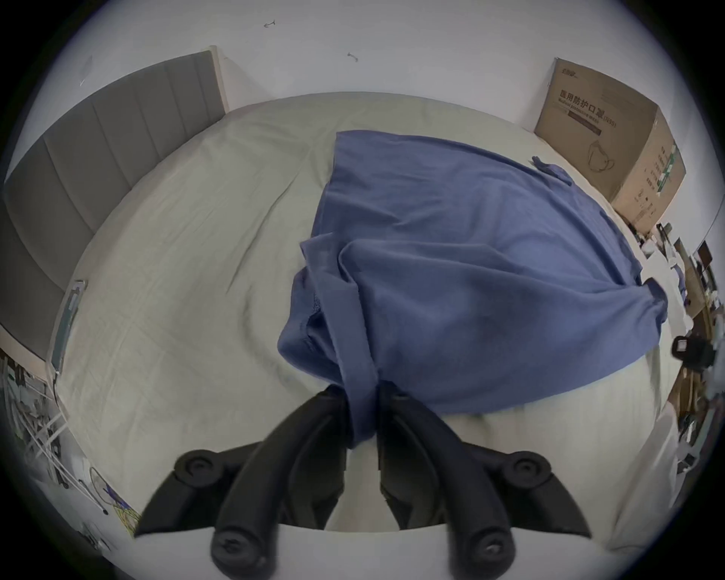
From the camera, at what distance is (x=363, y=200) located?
0.226 metres

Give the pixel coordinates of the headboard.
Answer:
(97, 158)

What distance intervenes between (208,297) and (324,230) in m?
0.117

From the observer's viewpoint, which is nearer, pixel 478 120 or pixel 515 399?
pixel 515 399

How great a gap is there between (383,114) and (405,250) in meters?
0.434

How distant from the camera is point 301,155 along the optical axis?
0.256 metres

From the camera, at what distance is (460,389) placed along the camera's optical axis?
0.130m

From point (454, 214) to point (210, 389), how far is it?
27.8cm

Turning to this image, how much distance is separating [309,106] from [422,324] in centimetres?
66.3

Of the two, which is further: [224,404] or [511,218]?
[511,218]

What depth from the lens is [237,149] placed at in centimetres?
29.4

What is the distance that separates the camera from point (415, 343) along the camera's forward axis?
13.9 centimetres

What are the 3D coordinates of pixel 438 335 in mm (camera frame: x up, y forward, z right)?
(-31, 143, 53)

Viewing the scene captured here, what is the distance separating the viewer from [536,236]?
0.216 m

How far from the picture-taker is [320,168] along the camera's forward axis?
235mm

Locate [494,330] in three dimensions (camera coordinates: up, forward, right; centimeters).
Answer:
(-3.1, 14.6, 10.2)

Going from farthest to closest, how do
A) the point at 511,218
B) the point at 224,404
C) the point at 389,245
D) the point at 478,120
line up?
the point at 478,120, the point at 511,218, the point at 389,245, the point at 224,404

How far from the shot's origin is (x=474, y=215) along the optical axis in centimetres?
22.2
